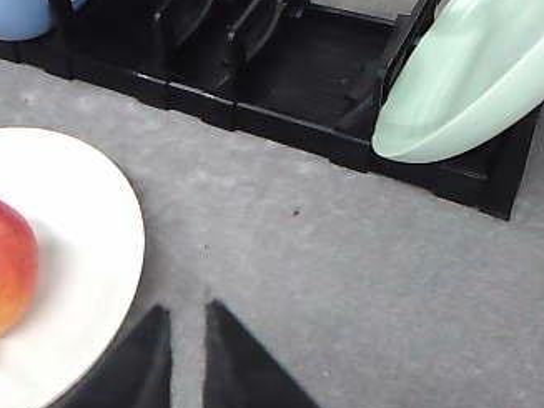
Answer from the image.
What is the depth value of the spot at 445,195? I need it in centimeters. It's roughly 43.7 cm from the lens.
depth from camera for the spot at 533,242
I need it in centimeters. It's roughly 41.8 cm from the lens.
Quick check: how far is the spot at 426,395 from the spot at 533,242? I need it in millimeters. They're about 105 mm apart.
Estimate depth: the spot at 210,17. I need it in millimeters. About 530 mm from the camera.
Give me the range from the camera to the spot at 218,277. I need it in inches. Its depth is about 16.5 in.
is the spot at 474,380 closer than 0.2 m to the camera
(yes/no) no
